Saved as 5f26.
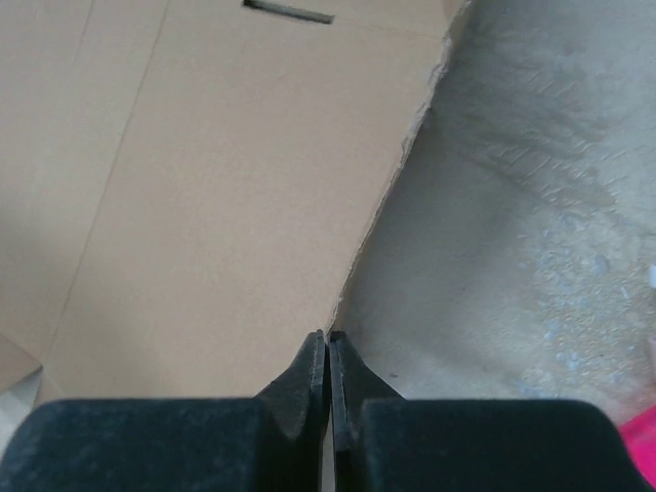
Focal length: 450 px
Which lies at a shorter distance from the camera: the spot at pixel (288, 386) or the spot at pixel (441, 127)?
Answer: the spot at pixel (288, 386)
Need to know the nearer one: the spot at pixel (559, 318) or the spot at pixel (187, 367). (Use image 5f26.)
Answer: the spot at pixel (559, 318)
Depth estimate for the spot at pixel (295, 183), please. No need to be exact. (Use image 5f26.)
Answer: 0.22 meters
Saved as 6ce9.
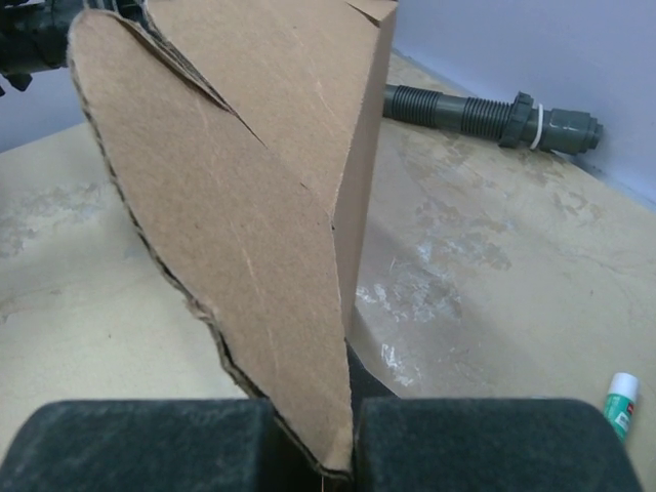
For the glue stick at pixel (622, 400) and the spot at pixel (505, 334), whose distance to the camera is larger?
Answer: the spot at pixel (505, 334)
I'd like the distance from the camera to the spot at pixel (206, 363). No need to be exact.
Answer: 0.42 meters
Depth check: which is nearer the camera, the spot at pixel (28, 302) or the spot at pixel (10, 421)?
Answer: the spot at pixel (10, 421)
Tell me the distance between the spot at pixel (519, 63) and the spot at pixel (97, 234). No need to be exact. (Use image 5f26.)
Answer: 0.25 meters
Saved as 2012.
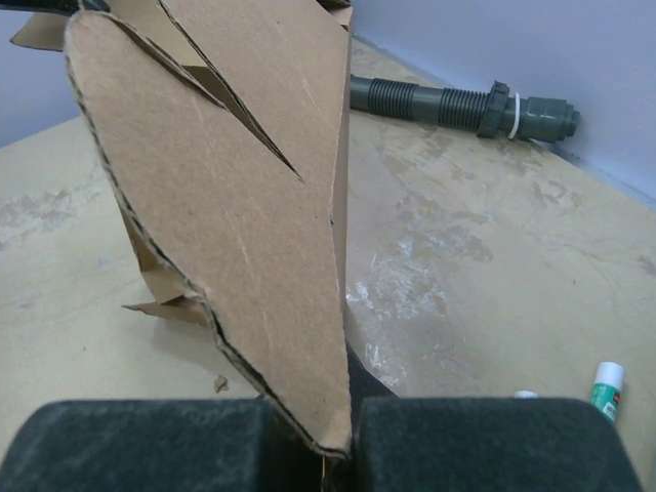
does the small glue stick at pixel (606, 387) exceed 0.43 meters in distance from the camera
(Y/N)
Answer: N
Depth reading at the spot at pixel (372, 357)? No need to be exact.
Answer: 0.40 meters
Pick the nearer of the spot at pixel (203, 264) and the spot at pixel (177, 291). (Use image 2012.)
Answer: the spot at pixel (203, 264)
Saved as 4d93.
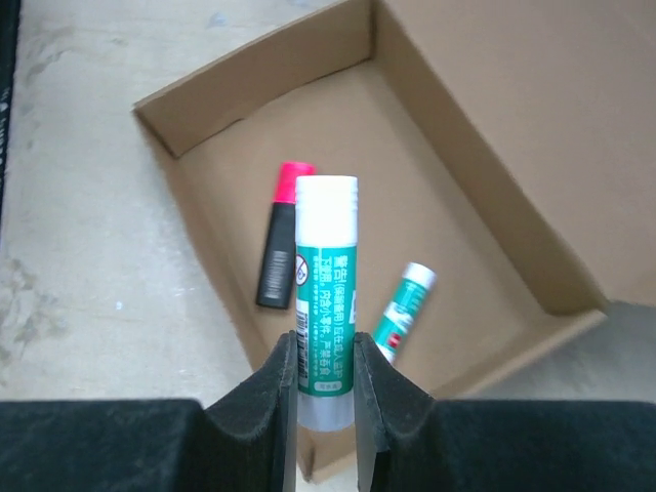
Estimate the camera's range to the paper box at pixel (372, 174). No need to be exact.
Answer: 0.33 meters
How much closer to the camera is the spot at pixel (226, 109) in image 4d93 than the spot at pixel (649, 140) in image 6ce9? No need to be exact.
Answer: 0.16 meters
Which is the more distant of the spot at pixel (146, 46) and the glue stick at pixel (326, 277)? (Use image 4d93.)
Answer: the spot at pixel (146, 46)
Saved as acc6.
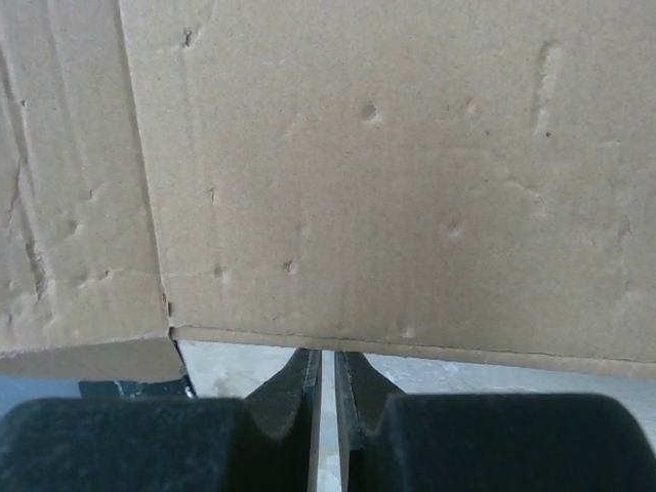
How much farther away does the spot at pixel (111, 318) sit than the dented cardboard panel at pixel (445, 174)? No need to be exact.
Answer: 0.03 meters
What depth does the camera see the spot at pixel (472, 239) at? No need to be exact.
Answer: 0.11 meters
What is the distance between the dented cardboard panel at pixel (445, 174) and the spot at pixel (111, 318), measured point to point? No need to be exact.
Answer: 0.10 meters
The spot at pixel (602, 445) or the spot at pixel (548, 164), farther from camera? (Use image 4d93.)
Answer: the spot at pixel (548, 164)
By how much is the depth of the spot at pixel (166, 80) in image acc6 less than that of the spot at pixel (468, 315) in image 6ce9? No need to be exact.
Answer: 0.31 meters
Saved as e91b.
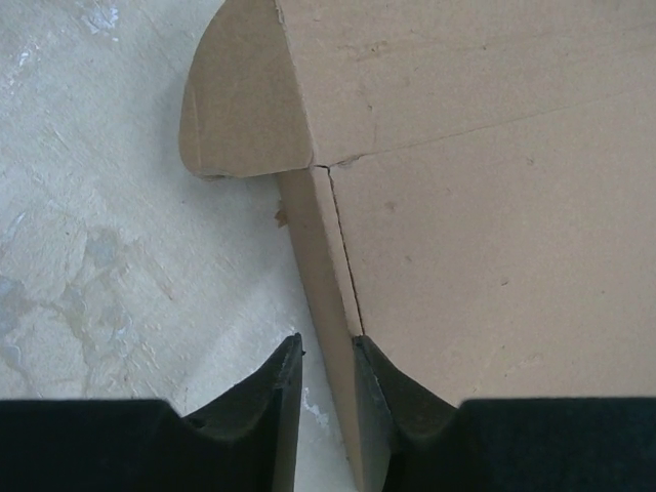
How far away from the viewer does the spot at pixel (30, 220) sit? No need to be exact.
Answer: 0.17 meters
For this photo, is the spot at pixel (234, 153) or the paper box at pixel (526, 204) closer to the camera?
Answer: the spot at pixel (234, 153)
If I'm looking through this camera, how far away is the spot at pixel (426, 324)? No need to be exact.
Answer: 0.16 meters
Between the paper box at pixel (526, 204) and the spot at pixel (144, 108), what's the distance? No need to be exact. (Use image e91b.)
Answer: 0.15 meters
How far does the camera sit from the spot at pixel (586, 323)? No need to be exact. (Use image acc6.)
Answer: 0.11 meters
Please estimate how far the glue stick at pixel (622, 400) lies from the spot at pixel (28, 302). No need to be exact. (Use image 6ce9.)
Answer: 0.59 meters
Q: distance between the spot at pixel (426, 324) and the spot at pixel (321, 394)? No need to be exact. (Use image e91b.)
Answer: 0.09 meters
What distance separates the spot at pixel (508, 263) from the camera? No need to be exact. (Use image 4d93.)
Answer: 0.31 meters
